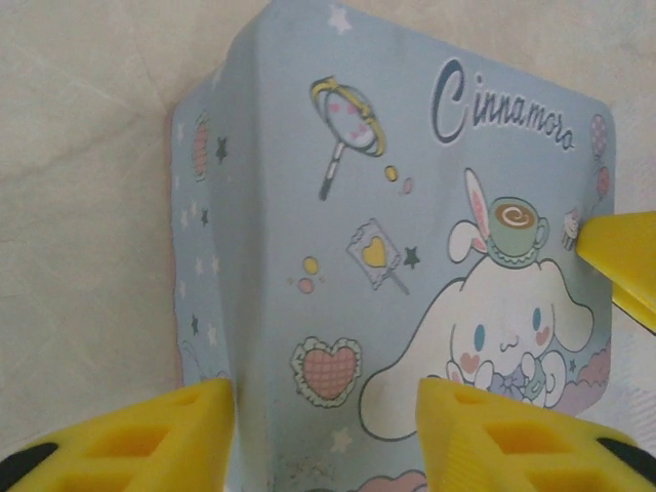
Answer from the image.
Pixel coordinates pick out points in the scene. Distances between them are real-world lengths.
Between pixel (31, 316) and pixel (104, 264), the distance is one inch.
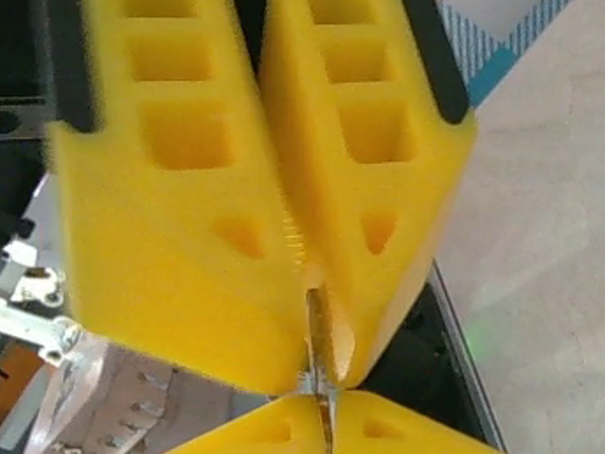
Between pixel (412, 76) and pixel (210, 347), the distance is two inches.
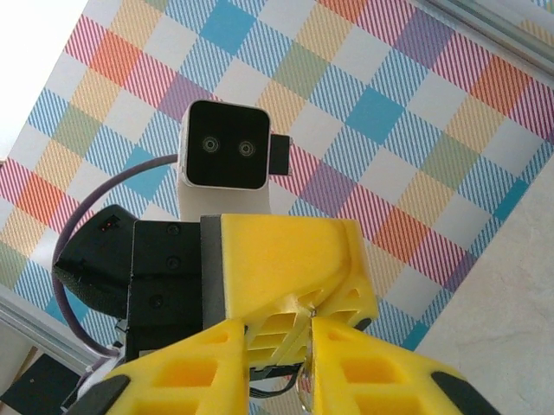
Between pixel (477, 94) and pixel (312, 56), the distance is thirteen inches.
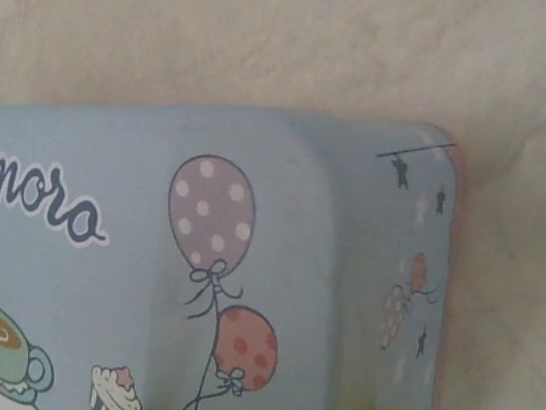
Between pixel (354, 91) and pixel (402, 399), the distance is three inches.
